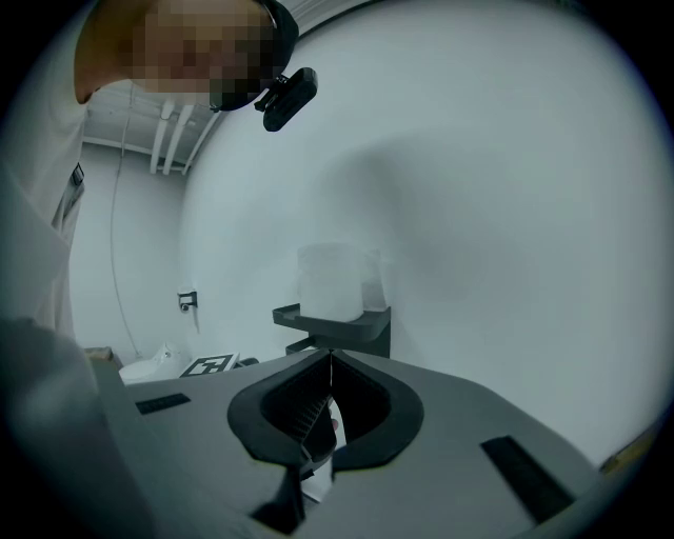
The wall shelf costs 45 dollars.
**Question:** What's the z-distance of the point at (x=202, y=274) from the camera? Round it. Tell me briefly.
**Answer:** Depth: 28 inches.

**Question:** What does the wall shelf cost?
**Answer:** The wall shelf costs 45 dollars.

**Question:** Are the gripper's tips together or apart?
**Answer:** The far tips of the gripper are together.

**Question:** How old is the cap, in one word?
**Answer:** Unknown

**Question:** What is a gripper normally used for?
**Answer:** It is used for grasping and moving objects.

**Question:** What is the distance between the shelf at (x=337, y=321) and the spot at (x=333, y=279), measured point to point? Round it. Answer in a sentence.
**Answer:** They're about 2 inches apart.

